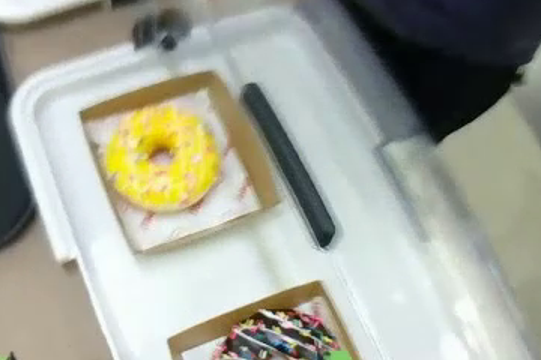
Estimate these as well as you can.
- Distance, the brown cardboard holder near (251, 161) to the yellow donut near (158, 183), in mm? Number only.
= 83
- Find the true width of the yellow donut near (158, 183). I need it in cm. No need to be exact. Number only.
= 9
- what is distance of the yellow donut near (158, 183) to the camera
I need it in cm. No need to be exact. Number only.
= 42
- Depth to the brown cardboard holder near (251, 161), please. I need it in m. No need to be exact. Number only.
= 0.45
